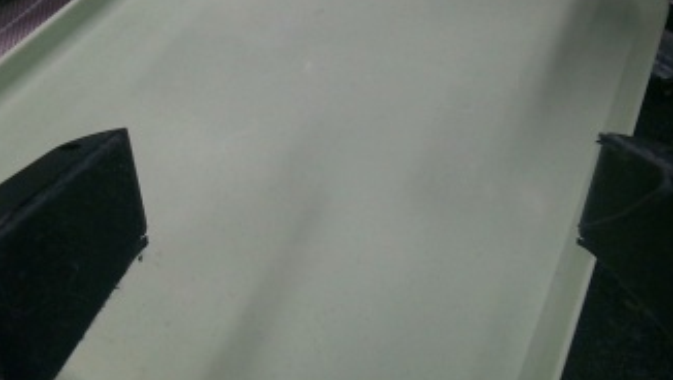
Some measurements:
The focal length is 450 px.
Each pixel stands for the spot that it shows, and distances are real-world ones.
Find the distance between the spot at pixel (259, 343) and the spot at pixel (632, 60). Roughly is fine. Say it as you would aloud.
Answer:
twenty-six centimetres
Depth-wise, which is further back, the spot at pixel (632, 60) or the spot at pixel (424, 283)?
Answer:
the spot at pixel (632, 60)
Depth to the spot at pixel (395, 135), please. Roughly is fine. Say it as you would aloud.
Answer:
twenty-two centimetres
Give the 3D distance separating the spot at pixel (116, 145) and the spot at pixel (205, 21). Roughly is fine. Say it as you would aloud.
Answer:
seventeen centimetres
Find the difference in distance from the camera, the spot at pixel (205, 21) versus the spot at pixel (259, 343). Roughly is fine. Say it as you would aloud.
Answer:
six centimetres
